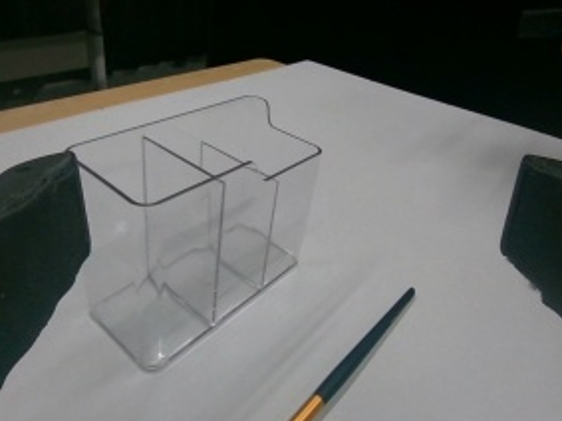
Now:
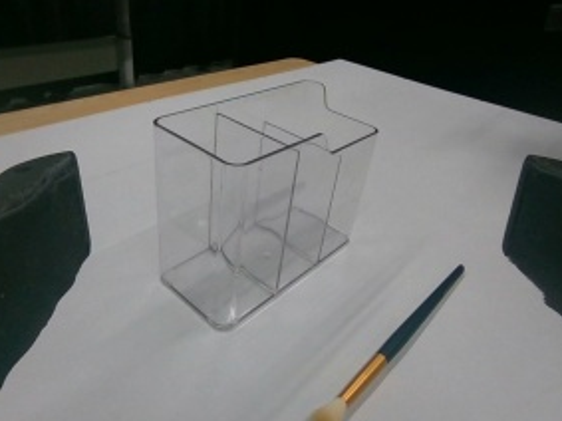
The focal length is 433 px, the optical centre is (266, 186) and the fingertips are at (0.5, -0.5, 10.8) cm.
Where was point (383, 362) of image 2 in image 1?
[320, 404]
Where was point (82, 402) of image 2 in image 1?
out of view
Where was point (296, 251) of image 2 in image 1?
[240, 276]
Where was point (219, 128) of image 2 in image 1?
[146, 154]
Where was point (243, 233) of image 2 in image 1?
[183, 258]
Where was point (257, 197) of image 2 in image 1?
[194, 222]
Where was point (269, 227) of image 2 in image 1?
[212, 250]
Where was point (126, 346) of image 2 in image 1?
[42, 394]
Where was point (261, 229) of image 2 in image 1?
[203, 253]
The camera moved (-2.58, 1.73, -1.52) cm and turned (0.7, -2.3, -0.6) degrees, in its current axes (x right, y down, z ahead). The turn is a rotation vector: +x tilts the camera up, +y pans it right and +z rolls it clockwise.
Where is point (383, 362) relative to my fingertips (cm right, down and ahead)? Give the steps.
In image 1: (320, 404)
Lens distortion: small
Without the rotation = (320, 404) rotated by (-0.7, 2.3, 0.6) degrees = (336, 413)
Disparity in y = 413 - 362 = 51 px
Pixels from centre = 413 - 186 = 227 px
Depth = (focal length * move down - pixels from centre * move ahead) / disparity = (433 * 1.73 - 227 * (-1.52)) / 51 = (749.09 - (-345.04)) / 51 = 1094.13 / 51 = 21.5 cm
Right of the camera = (x - centre x) * depth / focal length = (383 - 266) * 21.5 / 433 = 5.8 cm
Down from the camera = (y - centre y) * depth / focal length = (362 - 186) * 21.5 / 433 = 8.7 cm
From the fingertips = (right, down, depth) - fingertips = (5.8, 8.7, 21.5) - (0.5, -0.5, 10.8) = (5.3, 9.2, 10.7) cm
Between the fingers? no
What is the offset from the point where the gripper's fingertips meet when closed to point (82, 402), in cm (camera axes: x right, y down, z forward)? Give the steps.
In image 1: out of view, so can't triangulate
Depth by eye ≈ 18.7 cm
Right of the camera = (x - centre x) * depth / focal length = (82 - 266) * 18.7 / 433 = -7.9 cm
Down from the camera = (y - centre y) * depth / focal length = (402 - 186) * 18.7 / 433 = 9.3 cm
From the fingertips = (right, down, depth) - fingertips = (-7.9, 9.3, 18.7) - (0.5, -0.5, 10.8) = (-8.4, 9.8, 7.9) cm
Between the fingers? no
